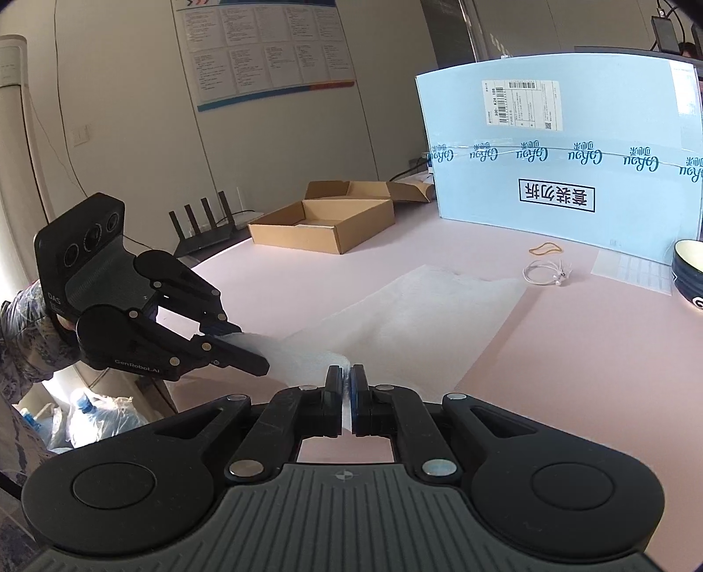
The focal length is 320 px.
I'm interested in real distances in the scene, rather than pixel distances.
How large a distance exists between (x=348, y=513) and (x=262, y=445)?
0.029 meters

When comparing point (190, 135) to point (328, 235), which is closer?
point (328, 235)

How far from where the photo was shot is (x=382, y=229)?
608 millimetres

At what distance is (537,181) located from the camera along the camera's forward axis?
415 mm

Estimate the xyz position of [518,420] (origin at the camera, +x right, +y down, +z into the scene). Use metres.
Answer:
(0.045, 0.032, 0.070)

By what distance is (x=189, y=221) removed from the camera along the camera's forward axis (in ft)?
5.076

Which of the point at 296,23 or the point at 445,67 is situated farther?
the point at 445,67

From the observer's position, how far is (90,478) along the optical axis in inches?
1.60

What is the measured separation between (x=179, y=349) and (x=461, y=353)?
22.8 cm

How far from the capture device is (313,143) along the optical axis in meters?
1.936

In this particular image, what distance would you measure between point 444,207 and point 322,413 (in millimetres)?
567

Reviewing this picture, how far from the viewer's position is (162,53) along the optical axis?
118.8cm

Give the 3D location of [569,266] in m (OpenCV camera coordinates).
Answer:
(0.294, -0.036, 0.348)

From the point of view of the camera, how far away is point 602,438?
0.152m

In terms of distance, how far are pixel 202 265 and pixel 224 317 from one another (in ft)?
1.567

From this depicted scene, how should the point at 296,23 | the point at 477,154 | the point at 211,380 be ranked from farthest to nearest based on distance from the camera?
the point at 296,23 → the point at 477,154 → the point at 211,380

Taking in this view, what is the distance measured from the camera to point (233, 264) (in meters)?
0.627

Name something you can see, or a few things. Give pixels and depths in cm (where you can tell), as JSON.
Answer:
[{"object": "white cord", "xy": [547, 273]}, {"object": "bag", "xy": [430, 317], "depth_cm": 33.2}, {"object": "open cardboard tray", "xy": [320, 224]}]
